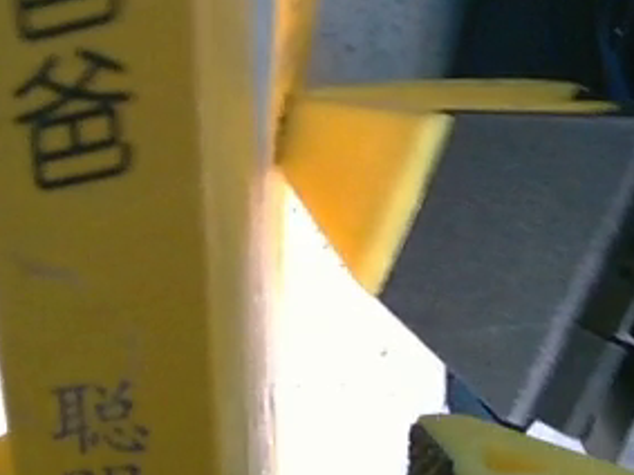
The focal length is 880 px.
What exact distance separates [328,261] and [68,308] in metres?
0.196

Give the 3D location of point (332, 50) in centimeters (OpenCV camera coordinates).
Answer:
(0.4, -4.6, 21.0)

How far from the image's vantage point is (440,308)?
6.28 inches

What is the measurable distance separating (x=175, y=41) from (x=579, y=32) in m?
0.214

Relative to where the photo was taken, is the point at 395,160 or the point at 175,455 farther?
the point at 395,160

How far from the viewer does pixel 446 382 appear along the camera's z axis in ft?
1.155

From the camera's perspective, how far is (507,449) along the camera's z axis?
8.4 cm

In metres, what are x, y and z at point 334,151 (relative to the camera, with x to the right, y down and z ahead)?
(0.003, -0.016, 0.165)

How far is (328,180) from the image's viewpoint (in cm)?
16.5

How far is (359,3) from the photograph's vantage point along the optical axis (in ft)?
0.696

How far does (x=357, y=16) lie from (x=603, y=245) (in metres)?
0.090

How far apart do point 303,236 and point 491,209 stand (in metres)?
0.084

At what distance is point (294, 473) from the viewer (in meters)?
0.278

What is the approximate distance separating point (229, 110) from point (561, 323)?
12.0 centimetres

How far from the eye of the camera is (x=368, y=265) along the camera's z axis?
0.520 feet

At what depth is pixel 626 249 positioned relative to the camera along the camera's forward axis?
157 mm

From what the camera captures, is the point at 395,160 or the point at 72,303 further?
the point at 395,160

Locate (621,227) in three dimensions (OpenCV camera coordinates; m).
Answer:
(0.052, -0.002, 0.154)

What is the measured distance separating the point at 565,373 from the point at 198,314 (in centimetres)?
12.5

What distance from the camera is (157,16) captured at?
4.5cm

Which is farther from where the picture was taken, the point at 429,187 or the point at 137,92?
the point at 429,187
